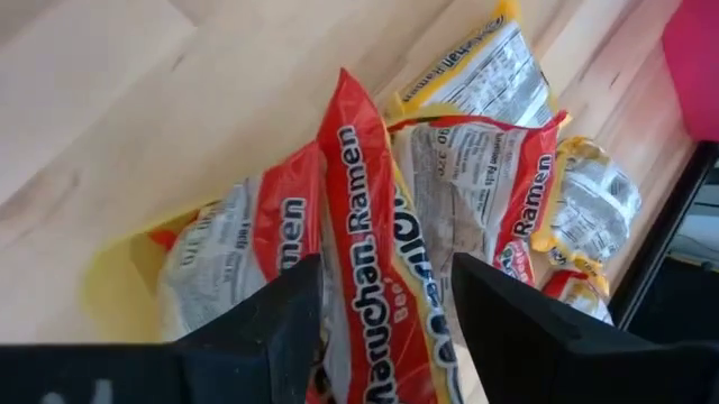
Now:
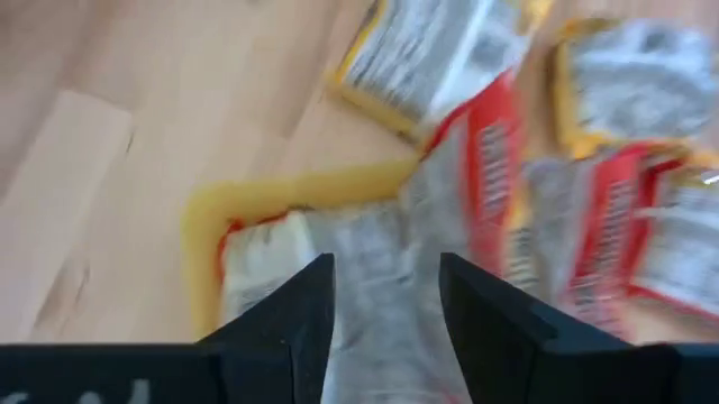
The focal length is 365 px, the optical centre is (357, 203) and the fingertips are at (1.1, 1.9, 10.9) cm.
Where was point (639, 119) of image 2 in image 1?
[585, 238]
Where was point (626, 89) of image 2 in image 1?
[589, 214]
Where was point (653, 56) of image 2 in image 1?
[613, 199]
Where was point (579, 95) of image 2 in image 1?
[560, 204]
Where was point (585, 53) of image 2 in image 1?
[579, 173]
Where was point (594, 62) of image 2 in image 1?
[582, 184]
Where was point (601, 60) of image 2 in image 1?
[586, 184]
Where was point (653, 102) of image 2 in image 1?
[597, 231]
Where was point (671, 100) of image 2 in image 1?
[606, 234]
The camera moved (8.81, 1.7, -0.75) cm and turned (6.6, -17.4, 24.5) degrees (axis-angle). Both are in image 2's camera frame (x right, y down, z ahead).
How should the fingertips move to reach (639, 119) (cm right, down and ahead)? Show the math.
Match in image 1: (585, 238)
Lens distortion: small
Corrected for the turn = (585, 238) rotated by (-6.6, 17.4, -24.5) degrees = (782, 140)
Disparity in x = 782 - 639 = 143 px
Pixels from centre = 782 - 357 = 425 px
Depth = (focal length * move right - pixels from centre * move ahead) / disparity = (365 * 8.81 - 425 * (-0.75)) / 143 = (3215.65 - (-318.75)) / 143 = 3534.4 / 143 = 24.7 cm
Right of the camera ≈ 19.4 cm
Down from the camera ≈ -5.8 cm
From the fingertips = (right, down, depth) - fingertips = (19.4, -5.8, 24.7) - (1.1, 1.9, 10.9) = (18.3, -7.7, 13.8) cm
Between the fingers? no
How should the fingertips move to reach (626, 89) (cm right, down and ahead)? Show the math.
Match in image 1: (589, 214)
Lens distortion: small
Corrected for the turn = (589, 214) rotated by (-6.6, 17.4, -24.5) degrees = (769, 111)
Disparity in x = 769 - 626 = 143 px
Pixels from centre = 769 - 357 = 412 px
Depth = (focal length * move right - pixels from centre * move ahead) / disparity = (365 * 8.81 - 412 * (-0.75)) / 143 = (3215.65 - (-309)) / 143 = 3524.65 / 143 = 24.6 cm
Right of the camera ≈ 18.4 cm
Down from the camera ≈ -7.9 cm
From the fingertips = (right, down, depth) - fingertips = (18.4, -7.9, 24.6) - (1.1, 1.9, 10.9) = (17.3, -9.8, 13.7) cm
Between the fingers? no
